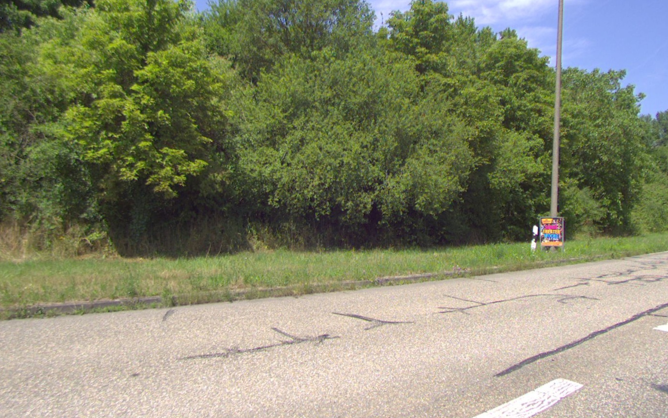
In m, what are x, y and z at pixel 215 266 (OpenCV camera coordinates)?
(-2.47, 1.16, 9.92)

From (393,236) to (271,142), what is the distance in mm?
6303

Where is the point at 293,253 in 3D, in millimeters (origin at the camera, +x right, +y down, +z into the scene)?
(-1062, 1129, 12541)

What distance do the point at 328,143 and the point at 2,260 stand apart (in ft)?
29.8

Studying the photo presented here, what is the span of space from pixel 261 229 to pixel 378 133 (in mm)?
4729

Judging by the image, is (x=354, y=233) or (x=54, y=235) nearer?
(x=54, y=235)

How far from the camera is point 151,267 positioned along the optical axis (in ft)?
32.0

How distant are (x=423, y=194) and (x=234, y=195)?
5.88m

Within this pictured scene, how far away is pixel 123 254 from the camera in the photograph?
12866 millimetres

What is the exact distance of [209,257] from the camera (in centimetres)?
1249

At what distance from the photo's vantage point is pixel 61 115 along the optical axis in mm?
11603

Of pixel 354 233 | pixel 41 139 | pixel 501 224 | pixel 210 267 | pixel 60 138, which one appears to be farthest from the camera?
pixel 501 224

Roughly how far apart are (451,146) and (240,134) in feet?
23.1

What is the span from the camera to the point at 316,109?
16396 millimetres

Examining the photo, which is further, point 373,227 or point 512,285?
point 373,227

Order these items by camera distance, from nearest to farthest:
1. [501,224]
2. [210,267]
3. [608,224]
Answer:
[210,267], [501,224], [608,224]

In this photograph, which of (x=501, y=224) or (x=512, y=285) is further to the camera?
(x=501, y=224)

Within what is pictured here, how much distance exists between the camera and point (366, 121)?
15.5 meters

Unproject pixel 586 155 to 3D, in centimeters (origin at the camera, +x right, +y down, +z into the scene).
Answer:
(1691, -346, 3294)

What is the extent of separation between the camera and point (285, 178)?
1353 centimetres

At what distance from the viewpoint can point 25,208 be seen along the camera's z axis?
489 inches

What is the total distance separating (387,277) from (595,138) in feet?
85.7

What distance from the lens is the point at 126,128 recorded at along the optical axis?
1112cm
